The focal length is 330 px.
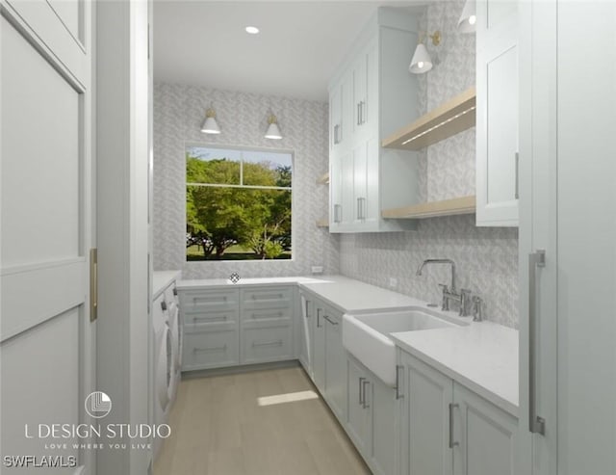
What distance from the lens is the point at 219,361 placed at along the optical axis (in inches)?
130

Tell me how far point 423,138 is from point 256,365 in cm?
271

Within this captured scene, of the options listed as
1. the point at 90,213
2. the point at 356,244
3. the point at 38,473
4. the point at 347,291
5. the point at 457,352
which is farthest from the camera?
the point at 356,244

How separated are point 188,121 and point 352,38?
200 cm

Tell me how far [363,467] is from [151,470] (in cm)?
116

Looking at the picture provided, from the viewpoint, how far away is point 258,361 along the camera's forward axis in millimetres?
3396

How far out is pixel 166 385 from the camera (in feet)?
6.96

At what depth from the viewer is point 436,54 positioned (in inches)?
91.8

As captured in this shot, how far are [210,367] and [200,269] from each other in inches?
42.2

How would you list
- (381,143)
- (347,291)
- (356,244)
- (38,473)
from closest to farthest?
(38,473) → (381,143) → (347,291) → (356,244)

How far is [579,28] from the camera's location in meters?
0.70

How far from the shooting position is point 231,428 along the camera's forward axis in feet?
7.86

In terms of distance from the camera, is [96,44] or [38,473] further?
[96,44]

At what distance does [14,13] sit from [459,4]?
242cm

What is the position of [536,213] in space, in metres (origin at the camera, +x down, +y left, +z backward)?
(-0.06, -0.54, -0.79)

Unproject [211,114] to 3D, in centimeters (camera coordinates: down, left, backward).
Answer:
(-136, 106, -366)

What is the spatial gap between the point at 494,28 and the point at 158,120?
332cm

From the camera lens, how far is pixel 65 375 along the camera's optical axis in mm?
772

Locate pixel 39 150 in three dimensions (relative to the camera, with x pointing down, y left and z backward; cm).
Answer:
(-17, 52, -65)

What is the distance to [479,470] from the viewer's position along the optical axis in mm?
1076

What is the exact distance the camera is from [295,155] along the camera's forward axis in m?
4.10

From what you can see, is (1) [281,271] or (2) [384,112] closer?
(2) [384,112]

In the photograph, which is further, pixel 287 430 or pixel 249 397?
pixel 249 397
